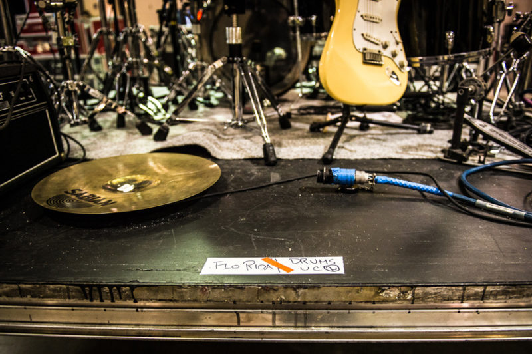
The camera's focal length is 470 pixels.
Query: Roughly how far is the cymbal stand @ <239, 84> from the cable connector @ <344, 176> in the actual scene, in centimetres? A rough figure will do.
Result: 53 cm
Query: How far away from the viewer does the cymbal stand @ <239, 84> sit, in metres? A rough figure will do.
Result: 1.43 m
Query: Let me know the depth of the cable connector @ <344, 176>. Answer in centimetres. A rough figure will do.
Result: 108 cm
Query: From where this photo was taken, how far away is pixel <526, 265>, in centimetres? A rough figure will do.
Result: 84 cm
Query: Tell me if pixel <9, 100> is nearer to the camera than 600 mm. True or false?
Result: false
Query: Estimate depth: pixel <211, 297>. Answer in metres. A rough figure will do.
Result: 0.81 m
